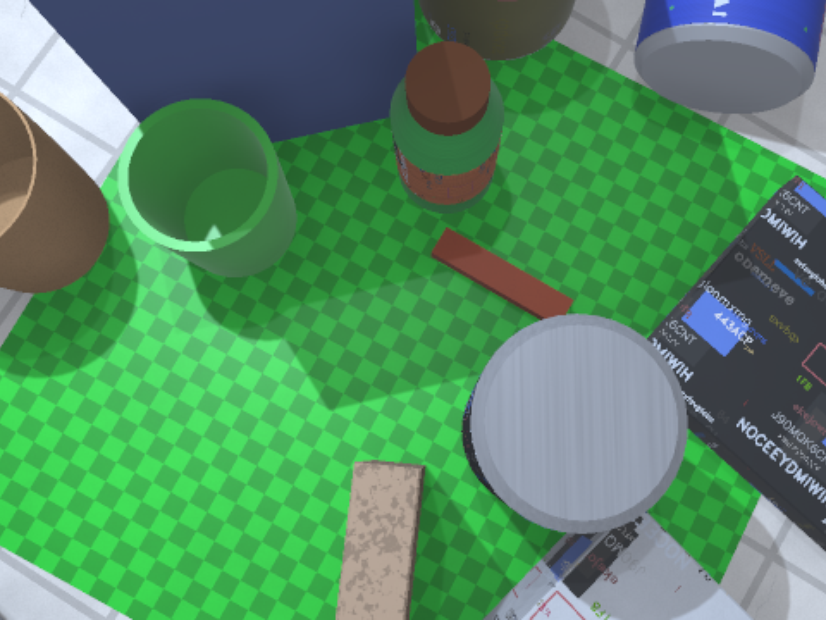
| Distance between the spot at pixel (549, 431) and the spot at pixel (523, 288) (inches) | 5.1 |
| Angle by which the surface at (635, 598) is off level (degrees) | 0 |
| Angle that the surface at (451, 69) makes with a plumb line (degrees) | 90 |
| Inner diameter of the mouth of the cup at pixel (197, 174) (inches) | 2.0 |
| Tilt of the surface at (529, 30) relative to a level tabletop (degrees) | 90 |
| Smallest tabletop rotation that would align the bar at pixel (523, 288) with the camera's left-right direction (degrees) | 31 |
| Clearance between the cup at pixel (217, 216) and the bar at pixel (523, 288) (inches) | 2.4 |
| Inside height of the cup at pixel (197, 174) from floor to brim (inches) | 2.5 |
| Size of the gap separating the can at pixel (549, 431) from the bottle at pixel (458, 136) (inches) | 2.8 |
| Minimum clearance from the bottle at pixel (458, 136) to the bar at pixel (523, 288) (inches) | 0.3 |
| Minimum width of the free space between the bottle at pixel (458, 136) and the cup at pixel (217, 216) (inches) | 1.8 |
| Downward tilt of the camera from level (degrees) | 81 |
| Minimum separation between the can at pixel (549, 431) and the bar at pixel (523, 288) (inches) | 0.5 |
